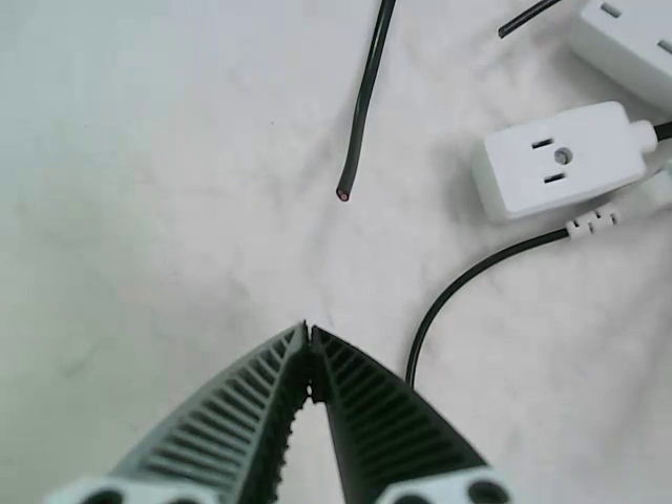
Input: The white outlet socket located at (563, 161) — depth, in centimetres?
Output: 15.4 centimetres
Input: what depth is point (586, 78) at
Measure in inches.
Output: 6.8 inches
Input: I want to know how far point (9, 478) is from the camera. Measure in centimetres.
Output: 19.2 centimetres
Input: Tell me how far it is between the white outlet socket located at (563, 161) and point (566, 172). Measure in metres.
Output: 0.005 metres
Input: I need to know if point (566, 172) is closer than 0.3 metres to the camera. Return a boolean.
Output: true
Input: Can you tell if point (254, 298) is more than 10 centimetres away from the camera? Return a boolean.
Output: true
